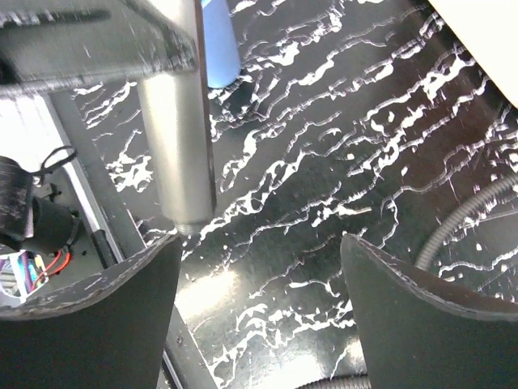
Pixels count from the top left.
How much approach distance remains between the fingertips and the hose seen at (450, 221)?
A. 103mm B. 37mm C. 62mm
A
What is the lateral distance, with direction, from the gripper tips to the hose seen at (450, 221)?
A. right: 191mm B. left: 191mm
A
